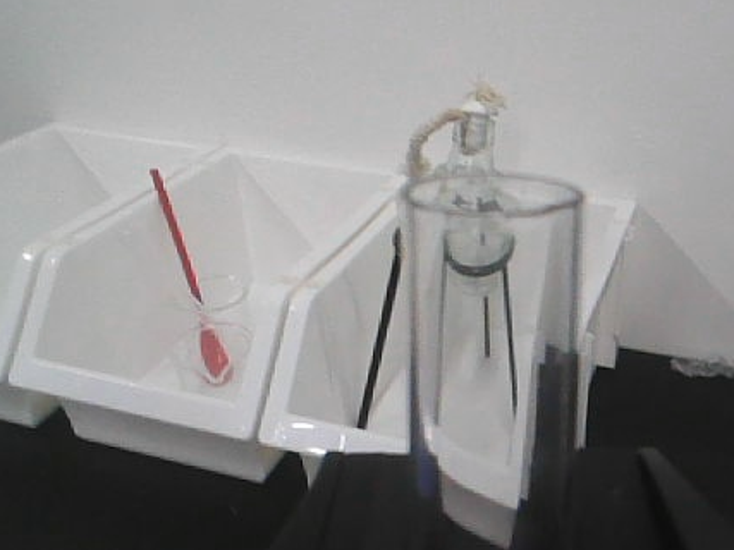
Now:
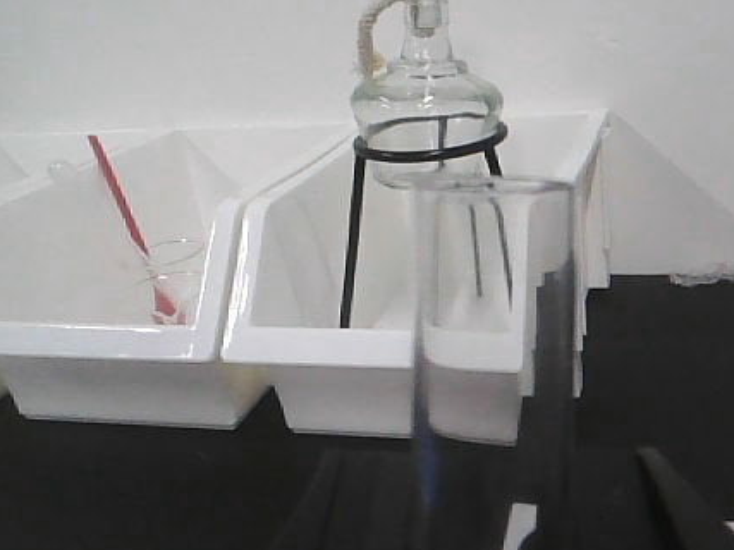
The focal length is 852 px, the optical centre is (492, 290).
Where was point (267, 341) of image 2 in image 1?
[299, 430]
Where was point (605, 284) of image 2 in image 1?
[612, 364]
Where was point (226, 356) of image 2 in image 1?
[262, 438]
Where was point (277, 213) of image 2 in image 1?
[320, 300]
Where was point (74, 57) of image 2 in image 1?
[143, 74]
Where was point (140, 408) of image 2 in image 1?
[180, 450]
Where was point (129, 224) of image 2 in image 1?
[183, 258]
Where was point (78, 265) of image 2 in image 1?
[134, 298]
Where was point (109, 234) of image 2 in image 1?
[163, 266]
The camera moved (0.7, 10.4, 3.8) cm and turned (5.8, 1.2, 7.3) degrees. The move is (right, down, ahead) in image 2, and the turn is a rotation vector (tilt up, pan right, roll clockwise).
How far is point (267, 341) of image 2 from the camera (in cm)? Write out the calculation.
Same point in image 1: (299, 430)
Lens distortion: small
Without the rotation = (299, 430) rotated by (-5.8, -1.2, -7.3) degrees = (301, 547)
Parallax in y = 547 - 341 = 206 px
Pixels from centre = 547 - 290 = 257 px
Depth = (focal length · move down - pixels from centre · move ahead) / parallax = (852 · 10.4 - 257 · 3.8) / 206 = (8860.8 - 976.6) / 206 = 7884.2 / 206 = 38.3 cm
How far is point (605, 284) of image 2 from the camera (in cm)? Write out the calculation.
Same point in image 1: (612, 364)
Lens distortion: small
Without the rotation = (612, 364) rotated by (-5.8, -1.2, -7.3) degrees = (609, 436)
Parallax in y = 436 - 284 = 152 px
Pixels from centre = 436 - 290 = 146 px
Depth = (focal length · move down - pixels from centre · move ahead) / parallax = (852 · 10.4 - 146 · 3.8) / 152 = (8860.8 - 554.8) / 152 = 8306 / 152 = 54.6 cm
